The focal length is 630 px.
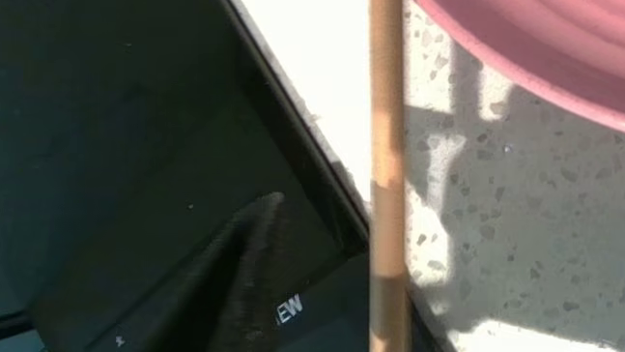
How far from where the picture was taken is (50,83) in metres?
0.235

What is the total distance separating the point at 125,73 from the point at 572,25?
142mm

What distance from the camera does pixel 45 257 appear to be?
0.249m

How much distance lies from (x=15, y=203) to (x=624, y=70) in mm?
222

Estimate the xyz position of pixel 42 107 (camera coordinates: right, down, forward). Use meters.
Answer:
(-0.092, -0.023, 0.239)

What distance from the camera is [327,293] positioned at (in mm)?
178

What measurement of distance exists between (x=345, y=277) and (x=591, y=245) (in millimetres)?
68

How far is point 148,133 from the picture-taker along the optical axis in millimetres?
211

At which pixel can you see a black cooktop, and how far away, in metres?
(48,132), 0.239 metres

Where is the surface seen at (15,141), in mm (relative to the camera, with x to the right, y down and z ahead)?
(-106, -11, 250)

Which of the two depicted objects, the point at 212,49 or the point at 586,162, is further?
the point at 212,49

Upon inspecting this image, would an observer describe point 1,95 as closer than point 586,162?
No

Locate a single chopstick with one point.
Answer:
(386, 179)

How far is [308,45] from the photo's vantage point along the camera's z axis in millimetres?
180

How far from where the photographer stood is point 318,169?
0.178 meters

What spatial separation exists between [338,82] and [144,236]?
8.7 centimetres

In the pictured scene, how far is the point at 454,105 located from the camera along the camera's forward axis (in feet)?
0.517

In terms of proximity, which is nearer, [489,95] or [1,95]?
[489,95]

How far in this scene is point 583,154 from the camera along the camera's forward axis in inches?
5.52
